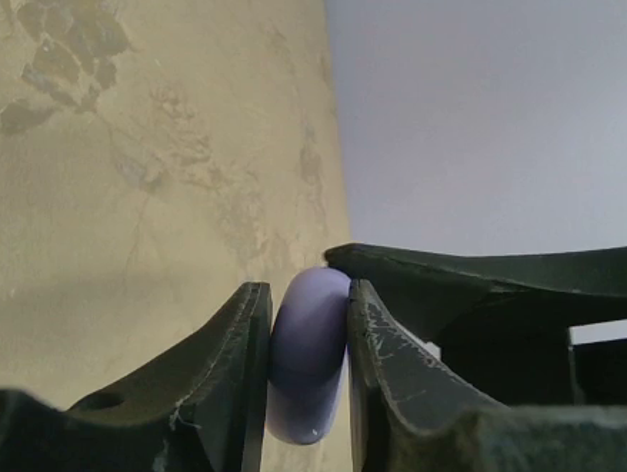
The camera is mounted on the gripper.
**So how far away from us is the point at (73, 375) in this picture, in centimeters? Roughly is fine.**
26 centimeters

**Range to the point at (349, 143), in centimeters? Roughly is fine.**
81 centimeters

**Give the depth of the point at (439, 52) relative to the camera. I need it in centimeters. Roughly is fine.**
78 centimeters

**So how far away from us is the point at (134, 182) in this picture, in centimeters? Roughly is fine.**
32 centimeters

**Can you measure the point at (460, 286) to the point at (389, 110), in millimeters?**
658 millimeters

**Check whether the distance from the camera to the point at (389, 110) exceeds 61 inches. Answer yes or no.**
No

